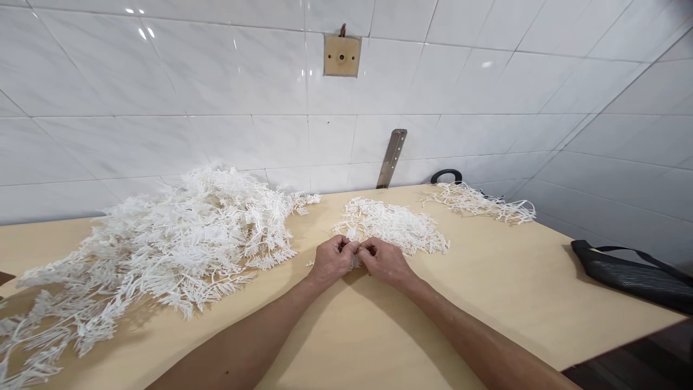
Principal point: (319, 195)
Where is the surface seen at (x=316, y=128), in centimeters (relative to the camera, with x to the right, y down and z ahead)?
(-0.9, -26.5, 50.8)

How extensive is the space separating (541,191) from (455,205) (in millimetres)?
1068

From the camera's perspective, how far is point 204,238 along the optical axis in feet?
1.102

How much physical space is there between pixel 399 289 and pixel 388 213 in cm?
28.1

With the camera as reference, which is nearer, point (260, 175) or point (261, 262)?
point (261, 262)

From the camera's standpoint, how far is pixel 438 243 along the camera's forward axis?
1.465ft

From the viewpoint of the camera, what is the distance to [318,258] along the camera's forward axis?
13.33 inches

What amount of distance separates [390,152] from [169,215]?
2.267 ft

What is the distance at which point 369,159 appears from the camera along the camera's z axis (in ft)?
2.058

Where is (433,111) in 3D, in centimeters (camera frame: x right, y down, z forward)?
(37.3, -36.6, 56.2)

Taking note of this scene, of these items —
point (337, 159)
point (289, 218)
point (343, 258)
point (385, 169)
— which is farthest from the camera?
point (385, 169)

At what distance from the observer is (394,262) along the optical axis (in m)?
0.314

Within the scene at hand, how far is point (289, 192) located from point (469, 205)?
2.076 feet

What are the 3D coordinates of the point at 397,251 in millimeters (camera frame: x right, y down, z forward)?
(150, 144, 331)

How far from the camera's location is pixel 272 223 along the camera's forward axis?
0.427 meters

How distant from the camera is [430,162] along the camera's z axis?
710 millimetres

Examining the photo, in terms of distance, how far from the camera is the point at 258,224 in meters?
0.411

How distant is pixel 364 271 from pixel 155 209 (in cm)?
51.5

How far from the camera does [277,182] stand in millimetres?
607

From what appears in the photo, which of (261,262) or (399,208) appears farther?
(399,208)

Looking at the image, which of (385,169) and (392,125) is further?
(385,169)

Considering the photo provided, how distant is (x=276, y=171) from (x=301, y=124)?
0.673 ft

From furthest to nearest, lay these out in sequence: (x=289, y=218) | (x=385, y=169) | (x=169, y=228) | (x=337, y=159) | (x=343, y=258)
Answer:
(x=385, y=169)
(x=337, y=159)
(x=289, y=218)
(x=169, y=228)
(x=343, y=258)
